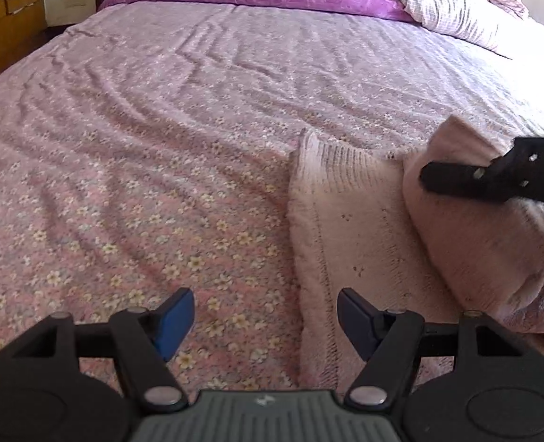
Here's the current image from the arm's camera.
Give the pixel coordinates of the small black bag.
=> small black bag not visible
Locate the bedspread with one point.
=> (166, 131)
